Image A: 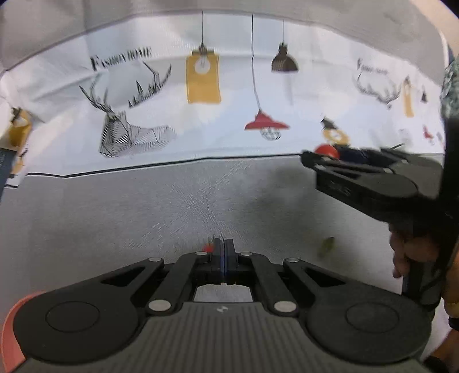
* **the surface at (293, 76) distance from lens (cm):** 37
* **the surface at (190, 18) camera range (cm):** 27
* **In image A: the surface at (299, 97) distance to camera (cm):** 38
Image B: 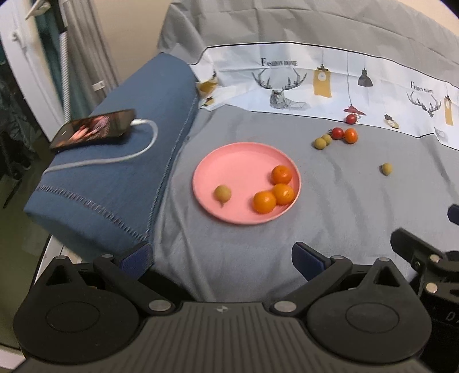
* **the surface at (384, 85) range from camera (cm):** 52
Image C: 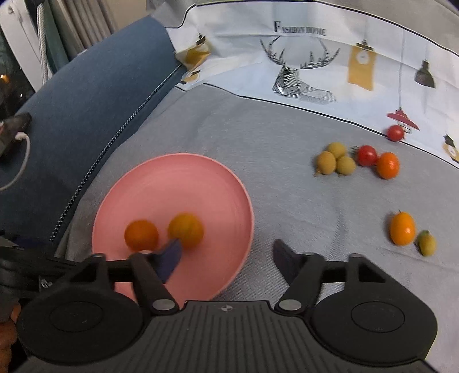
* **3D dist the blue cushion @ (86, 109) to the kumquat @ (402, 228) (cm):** 45
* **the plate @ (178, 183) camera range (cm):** 27
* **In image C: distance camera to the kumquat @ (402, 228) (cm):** 19
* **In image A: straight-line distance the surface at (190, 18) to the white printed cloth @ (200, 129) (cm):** 21
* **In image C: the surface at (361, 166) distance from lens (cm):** 27
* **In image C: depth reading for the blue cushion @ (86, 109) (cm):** 25
